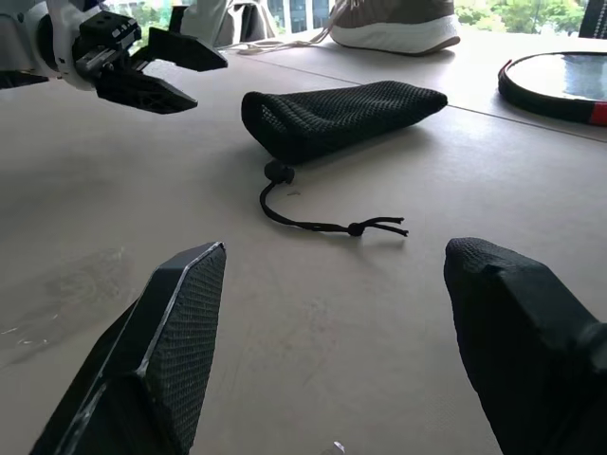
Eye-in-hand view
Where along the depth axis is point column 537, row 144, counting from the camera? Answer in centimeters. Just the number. 30.1
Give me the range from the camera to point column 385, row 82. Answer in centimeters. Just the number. 35.4
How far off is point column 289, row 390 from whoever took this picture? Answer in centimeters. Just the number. 14.4
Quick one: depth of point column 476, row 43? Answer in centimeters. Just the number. 61.9
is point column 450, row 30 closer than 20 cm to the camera nope
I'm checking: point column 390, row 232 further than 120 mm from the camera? yep
